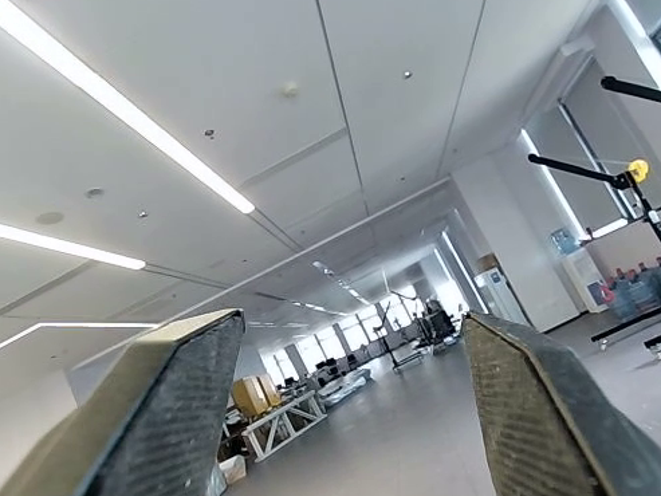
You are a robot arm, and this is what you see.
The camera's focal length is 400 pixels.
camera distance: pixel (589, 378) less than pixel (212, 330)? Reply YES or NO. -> YES
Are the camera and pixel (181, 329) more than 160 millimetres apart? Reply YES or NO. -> NO
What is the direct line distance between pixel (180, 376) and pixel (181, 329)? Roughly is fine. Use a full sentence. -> Pixel (180, 376) and pixel (181, 329) sit about 11 millimetres from each other.
